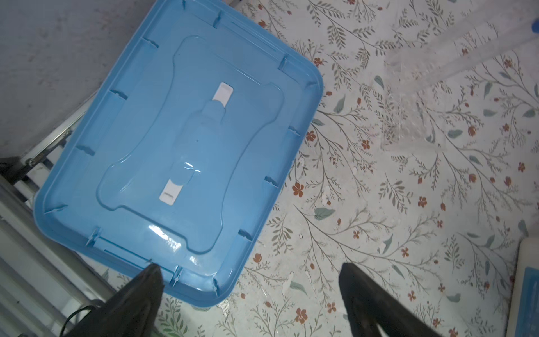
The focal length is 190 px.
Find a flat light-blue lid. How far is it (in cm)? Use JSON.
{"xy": [175, 139], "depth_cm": 24.3}
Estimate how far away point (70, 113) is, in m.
0.273
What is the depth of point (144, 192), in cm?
23.5
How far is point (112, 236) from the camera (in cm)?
22.8
